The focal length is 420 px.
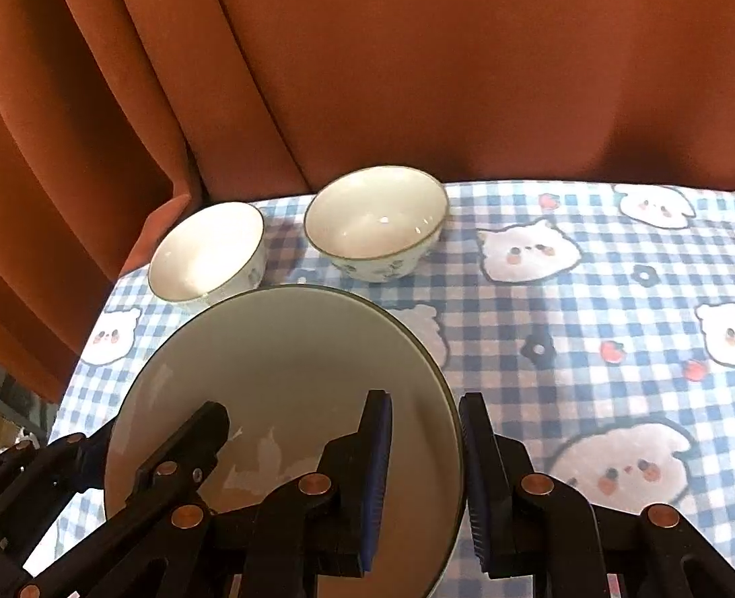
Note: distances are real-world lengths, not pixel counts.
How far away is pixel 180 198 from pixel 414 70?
29.7 cm

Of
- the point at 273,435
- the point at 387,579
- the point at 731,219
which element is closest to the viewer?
the point at 387,579

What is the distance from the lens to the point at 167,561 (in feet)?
0.194

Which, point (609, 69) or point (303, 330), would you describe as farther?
point (609, 69)

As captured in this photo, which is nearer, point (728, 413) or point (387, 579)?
point (387, 579)

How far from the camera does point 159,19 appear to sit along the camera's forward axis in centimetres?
28.7

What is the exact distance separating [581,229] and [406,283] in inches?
7.60

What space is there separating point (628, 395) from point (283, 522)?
0.982 ft

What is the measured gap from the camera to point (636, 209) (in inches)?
15.25

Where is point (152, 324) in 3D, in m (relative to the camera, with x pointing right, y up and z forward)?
(-0.242, -0.027, 0.420)

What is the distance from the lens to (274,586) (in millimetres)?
53

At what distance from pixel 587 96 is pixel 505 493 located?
408 millimetres

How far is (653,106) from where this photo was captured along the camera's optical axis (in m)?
0.324

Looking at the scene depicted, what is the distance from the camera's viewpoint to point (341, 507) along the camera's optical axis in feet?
0.245

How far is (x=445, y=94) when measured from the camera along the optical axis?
0.369 meters

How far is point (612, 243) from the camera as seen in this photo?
365 millimetres

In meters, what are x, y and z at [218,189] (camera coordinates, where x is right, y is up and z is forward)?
(-0.193, 0.138, 0.494)

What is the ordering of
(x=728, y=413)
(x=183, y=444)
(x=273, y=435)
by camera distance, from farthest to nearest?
(x=728, y=413) → (x=273, y=435) → (x=183, y=444)

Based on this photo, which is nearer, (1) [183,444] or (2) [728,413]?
(1) [183,444]

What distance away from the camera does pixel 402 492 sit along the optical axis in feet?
0.360

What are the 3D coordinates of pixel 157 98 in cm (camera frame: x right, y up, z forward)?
(-22.7, 20.6, 35.8)

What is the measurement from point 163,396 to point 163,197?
517 mm

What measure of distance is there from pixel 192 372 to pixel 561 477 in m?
0.245
